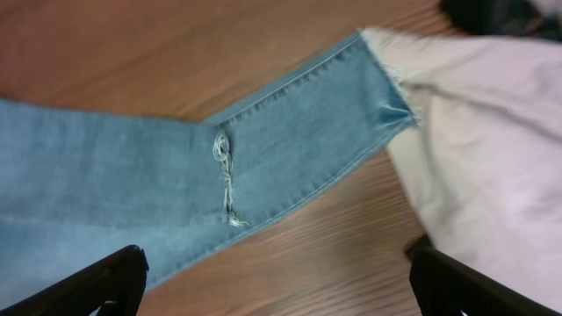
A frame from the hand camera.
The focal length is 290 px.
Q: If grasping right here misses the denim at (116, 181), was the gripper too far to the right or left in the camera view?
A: right
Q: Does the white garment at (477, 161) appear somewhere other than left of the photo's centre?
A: yes
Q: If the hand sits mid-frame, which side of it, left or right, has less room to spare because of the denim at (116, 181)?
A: left
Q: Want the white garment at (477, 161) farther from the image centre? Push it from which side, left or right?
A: left
